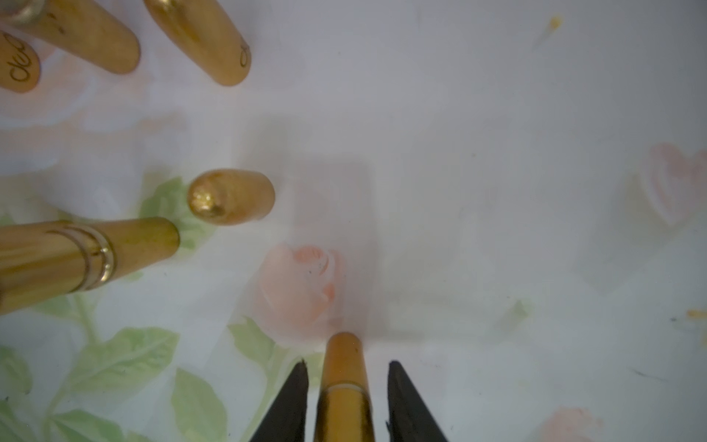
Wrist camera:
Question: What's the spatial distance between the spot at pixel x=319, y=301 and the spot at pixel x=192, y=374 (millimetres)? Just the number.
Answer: 72

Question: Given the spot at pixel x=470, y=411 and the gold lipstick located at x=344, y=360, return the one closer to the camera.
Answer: gold lipstick located at x=344, y=360

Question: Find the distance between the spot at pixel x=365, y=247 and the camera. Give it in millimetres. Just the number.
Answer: 112

